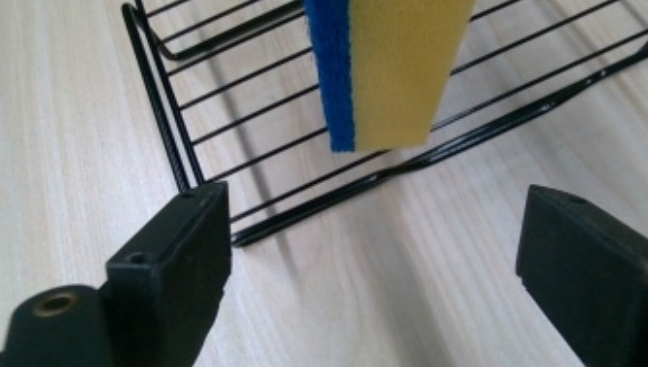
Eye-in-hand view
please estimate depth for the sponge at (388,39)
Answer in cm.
9.4 centimeters
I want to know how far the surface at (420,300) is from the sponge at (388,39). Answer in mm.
111 millimeters
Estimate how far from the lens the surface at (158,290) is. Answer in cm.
6.5 centimeters
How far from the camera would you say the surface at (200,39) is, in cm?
22.4 centimeters
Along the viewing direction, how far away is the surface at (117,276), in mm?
64 millimeters
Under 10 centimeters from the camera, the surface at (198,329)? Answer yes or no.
yes
